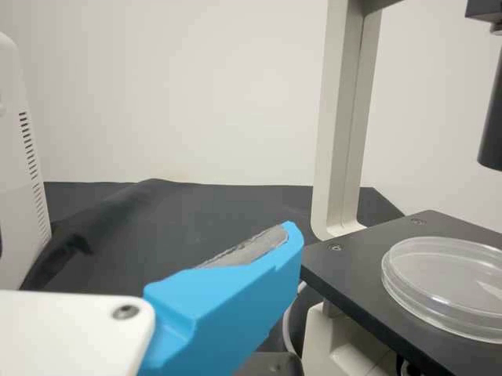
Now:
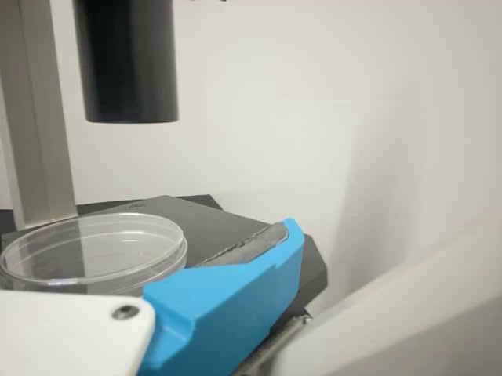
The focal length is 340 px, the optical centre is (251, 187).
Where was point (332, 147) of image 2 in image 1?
out of view
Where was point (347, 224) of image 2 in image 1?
out of view
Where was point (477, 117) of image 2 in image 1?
out of view
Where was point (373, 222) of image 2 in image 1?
out of view
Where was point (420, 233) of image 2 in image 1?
out of view
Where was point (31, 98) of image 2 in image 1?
[346, 148]
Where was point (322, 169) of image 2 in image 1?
out of view
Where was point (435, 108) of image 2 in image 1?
out of view
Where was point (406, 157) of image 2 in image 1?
out of view
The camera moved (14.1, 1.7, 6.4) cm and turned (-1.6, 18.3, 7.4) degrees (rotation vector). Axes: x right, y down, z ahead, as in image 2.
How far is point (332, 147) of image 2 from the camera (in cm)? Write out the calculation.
In image 1: out of view, so can't triangulate
Estimated depth ≈ 34.4 cm
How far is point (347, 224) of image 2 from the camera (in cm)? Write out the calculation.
In image 1: out of view, so can't triangulate
Estimated depth ≈ 33.4 cm
